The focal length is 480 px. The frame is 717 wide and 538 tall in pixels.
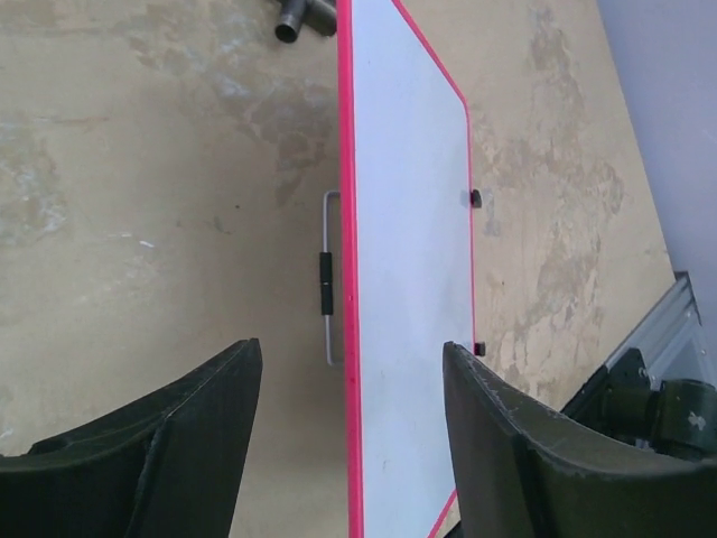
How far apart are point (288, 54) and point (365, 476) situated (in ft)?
1.11

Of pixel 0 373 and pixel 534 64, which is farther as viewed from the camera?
pixel 534 64

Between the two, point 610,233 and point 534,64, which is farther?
point 610,233

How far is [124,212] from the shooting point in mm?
337

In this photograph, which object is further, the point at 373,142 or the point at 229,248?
the point at 229,248

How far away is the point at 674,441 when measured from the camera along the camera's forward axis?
0.50 meters

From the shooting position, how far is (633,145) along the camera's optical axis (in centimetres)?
70.3

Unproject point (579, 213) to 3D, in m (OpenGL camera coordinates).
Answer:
(0.292, 0.073, -0.622)

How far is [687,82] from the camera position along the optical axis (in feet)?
2.11

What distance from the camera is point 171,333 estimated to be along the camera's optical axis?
34.9cm

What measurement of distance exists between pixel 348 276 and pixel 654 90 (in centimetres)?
67.7

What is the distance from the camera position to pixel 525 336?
55.3 cm

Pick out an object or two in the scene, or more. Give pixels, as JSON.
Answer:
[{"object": "wire clip", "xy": [326, 280]}]

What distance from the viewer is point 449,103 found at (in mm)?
411

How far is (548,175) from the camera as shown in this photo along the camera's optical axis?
1.932 ft

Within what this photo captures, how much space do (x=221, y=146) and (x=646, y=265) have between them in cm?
64.3

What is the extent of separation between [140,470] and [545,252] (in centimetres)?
57.2

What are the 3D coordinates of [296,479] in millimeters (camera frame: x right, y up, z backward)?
(-51, -172, -394)
